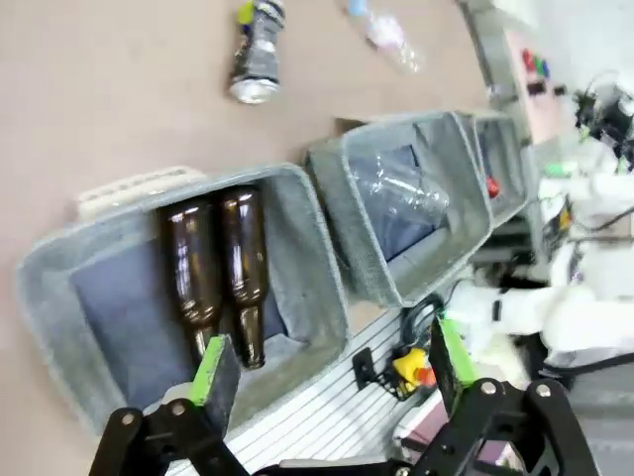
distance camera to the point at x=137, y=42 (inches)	12
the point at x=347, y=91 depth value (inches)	20
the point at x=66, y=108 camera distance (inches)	11
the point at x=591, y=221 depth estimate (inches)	70
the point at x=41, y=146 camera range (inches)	10
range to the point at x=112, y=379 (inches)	12
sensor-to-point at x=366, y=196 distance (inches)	21
